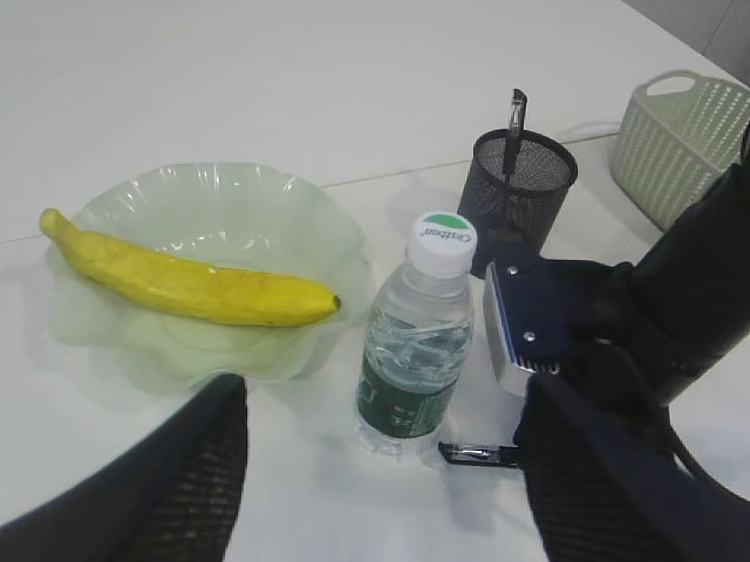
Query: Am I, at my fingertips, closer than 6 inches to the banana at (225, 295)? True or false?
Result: False.
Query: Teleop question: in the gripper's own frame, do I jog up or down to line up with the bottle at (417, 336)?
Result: In gripper coordinates, the vertical direction toward the bottle at (417, 336) is down.
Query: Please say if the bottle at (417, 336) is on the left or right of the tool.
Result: The answer is right.
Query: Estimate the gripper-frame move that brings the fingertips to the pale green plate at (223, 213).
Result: Go 5.3 inches left, 2.5 inches down and 14.5 inches forward.
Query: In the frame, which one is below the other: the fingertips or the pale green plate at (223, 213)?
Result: The fingertips appear below the pale green plate at (223, 213) in the frame.
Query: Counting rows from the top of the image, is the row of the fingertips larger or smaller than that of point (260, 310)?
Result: The row number is larger for the fingertips.
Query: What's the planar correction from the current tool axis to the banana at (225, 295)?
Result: The sideways and vertical offset from the gripper's axis to the banana at (225, 295) is 4.4 inches left and 3.9 inches down.
